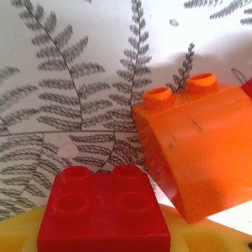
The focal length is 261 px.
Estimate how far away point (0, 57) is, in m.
0.082
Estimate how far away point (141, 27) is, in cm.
8.6
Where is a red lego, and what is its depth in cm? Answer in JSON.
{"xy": [103, 222], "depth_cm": 6.4}
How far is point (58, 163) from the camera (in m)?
0.094
